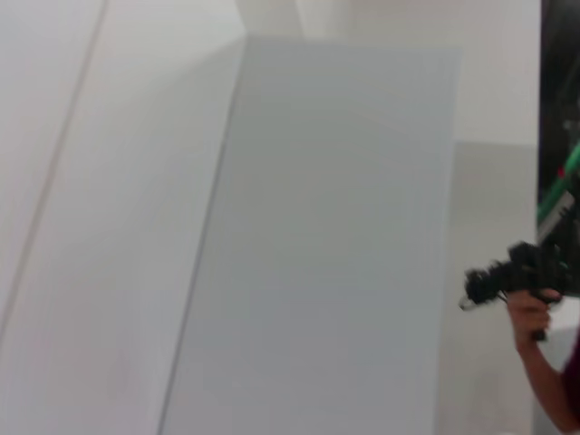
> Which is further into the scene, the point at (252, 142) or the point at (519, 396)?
The point at (519, 396).
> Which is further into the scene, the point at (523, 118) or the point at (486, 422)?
The point at (523, 118).
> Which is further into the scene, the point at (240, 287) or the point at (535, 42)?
The point at (535, 42).
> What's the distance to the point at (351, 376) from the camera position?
80 centimetres.
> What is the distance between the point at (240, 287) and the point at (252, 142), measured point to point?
25 centimetres.
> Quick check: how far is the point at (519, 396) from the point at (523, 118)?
101 centimetres.
